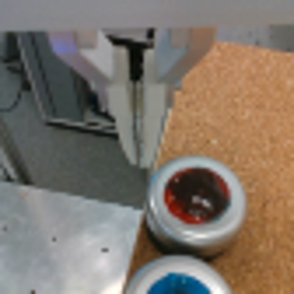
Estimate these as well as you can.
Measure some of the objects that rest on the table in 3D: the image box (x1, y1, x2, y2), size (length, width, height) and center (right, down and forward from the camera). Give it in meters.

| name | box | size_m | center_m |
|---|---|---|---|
| round silver tin | [147, 158, 245, 256] | [0.066, 0.064, 0.039] | [0.032, 0.044, 0.258] |

